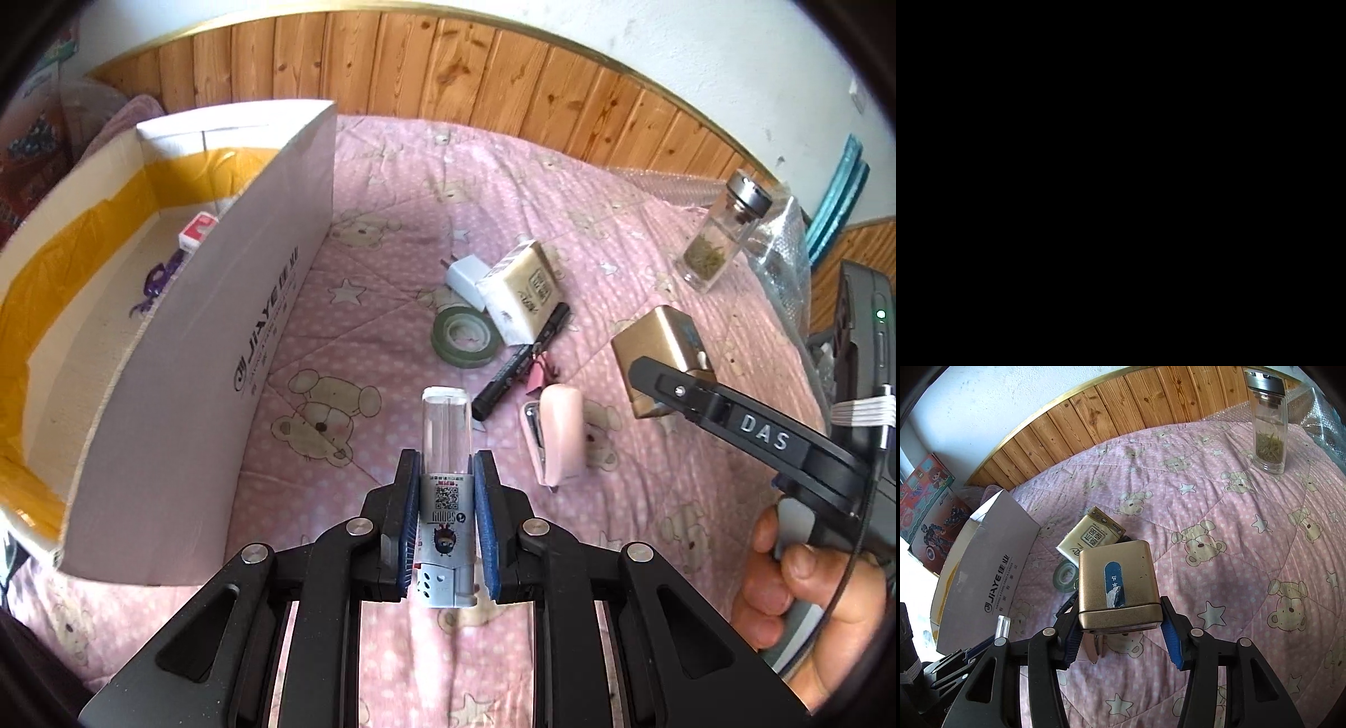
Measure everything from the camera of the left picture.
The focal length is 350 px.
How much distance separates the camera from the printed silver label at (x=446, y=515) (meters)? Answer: 0.106 m.
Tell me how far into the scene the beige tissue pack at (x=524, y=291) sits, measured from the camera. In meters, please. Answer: Its depth is about 0.229 m.
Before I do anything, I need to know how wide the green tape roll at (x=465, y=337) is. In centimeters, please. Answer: About 5.0 cm.
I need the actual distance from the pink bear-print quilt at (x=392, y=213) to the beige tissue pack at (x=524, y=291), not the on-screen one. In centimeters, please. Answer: Estimated: 16.7 cm.
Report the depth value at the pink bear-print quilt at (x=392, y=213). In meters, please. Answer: The camera is 0.313 m from the pink bear-print quilt at (x=392, y=213).
